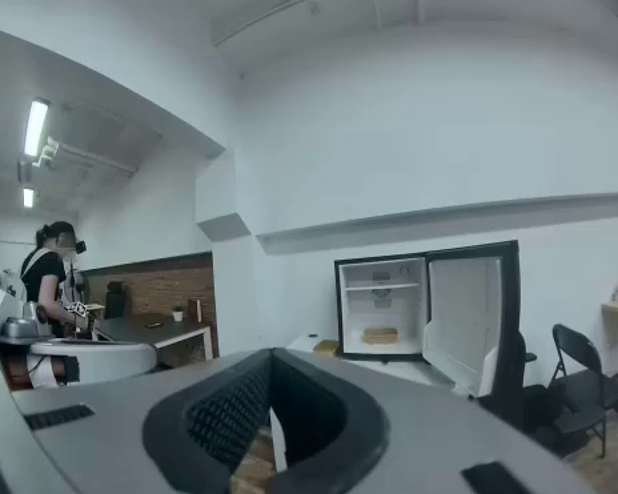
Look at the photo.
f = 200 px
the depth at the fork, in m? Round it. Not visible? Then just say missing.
missing
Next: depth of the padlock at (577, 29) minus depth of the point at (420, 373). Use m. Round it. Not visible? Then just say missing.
missing
Give a pixel on a fridge, and its distance along the optical axis in m. Not visible? Then just say missing.
(386, 305), 1.06 metres
